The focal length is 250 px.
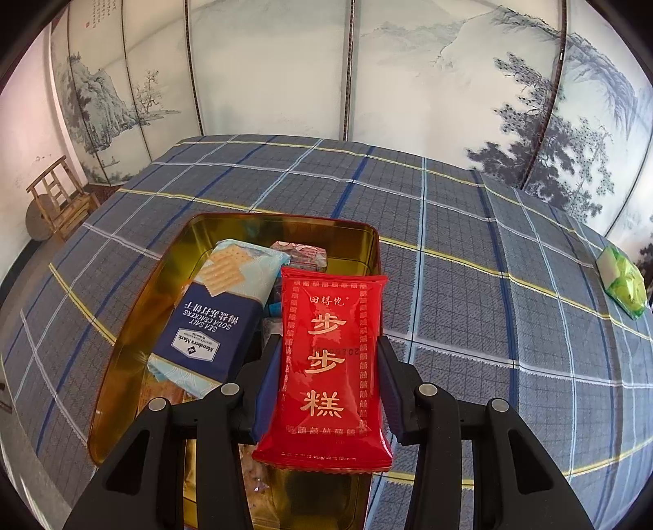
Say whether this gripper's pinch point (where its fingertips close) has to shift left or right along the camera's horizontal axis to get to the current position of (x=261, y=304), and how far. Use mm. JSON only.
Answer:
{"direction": "left", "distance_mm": 42}

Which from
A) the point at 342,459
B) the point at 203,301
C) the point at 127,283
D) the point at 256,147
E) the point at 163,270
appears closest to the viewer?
the point at 342,459

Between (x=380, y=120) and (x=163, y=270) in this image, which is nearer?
(x=163, y=270)

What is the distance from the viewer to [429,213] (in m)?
0.333

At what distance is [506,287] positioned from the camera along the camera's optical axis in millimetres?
257

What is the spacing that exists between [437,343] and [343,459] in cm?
16.5

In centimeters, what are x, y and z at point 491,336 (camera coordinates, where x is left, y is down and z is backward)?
(-17.2, 6.4, -21.8)

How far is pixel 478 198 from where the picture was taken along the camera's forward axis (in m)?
0.372

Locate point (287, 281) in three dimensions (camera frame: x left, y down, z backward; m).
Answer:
(0.020, 0.003, -0.126)

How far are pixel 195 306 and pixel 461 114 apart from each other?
710 millimetres

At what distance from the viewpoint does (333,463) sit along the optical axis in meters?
0.081

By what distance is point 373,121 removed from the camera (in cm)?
59.5

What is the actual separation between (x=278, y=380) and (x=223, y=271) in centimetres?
9.2

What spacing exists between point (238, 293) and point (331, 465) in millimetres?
112

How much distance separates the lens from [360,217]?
1.052ft

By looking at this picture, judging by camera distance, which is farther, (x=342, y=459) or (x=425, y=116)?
(x=425, y=116)

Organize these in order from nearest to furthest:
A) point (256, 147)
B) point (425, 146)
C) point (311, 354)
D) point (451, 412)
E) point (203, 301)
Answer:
point (451, 412), point (311, 354), point (203, 301), point (256, 147), point (425, 146)

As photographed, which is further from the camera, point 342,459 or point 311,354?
point 311,354

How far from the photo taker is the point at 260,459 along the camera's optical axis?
8.4 centimetres

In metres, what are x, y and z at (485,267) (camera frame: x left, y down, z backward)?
(-0.200, -0.010, -0.275)

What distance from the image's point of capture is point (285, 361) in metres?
0.105

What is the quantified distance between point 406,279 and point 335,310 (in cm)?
16.4

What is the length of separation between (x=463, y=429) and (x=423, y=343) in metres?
0.162

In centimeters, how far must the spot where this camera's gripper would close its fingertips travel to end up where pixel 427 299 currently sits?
15.5

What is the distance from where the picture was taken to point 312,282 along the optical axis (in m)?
0.125

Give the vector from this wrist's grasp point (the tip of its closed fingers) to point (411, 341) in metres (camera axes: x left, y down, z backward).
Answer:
(-0.076, 0.024, -0.087)

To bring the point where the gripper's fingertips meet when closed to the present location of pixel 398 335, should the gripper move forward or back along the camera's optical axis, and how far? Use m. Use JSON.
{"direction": "forward", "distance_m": 0.091}
